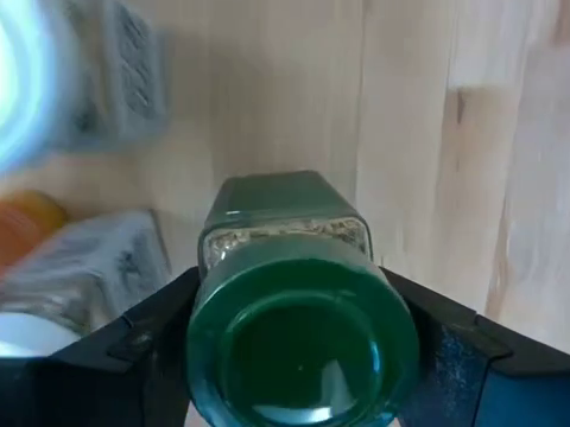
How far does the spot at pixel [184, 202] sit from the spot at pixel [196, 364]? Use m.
That's roughly 0.122 meters.
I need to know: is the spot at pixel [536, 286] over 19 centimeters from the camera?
Yes.
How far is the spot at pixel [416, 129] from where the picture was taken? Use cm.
22.8 centimeters.
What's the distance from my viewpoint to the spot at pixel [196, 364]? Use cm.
The depth is 7.1 centimeters.
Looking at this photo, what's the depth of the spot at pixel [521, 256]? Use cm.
About 26.0 centimeters.
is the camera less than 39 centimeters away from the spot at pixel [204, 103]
Yes.
